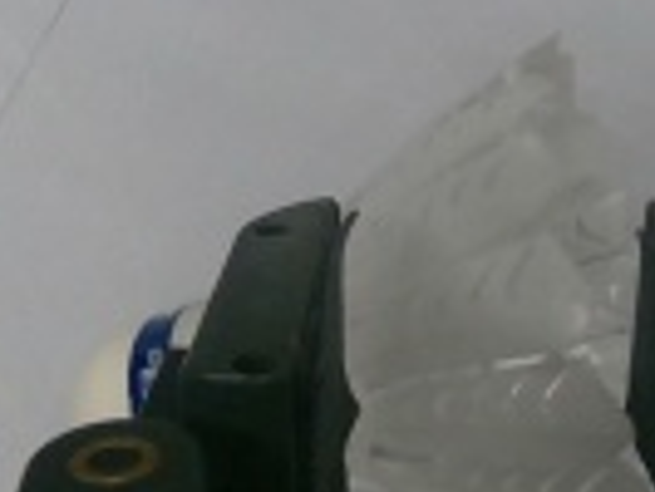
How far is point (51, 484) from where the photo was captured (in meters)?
0.07

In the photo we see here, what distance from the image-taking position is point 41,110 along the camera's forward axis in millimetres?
187

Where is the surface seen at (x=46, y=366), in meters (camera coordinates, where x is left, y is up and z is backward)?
(0.043, -0.019, -0.169)

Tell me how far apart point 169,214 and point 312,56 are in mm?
35

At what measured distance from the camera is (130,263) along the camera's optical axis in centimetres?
17.3

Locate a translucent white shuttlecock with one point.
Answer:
[485,341]

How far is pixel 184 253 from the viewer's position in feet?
0.56

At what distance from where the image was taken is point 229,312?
0.282 ft

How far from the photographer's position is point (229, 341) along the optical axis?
8.1 centimetres

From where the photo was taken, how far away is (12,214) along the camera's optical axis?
0.592 feet

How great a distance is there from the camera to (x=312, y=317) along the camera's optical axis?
0.09 meters

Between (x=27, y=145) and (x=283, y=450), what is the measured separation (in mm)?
123

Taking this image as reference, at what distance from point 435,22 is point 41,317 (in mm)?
80

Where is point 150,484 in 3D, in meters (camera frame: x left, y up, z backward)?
(0.011, -0.016, -0.071)
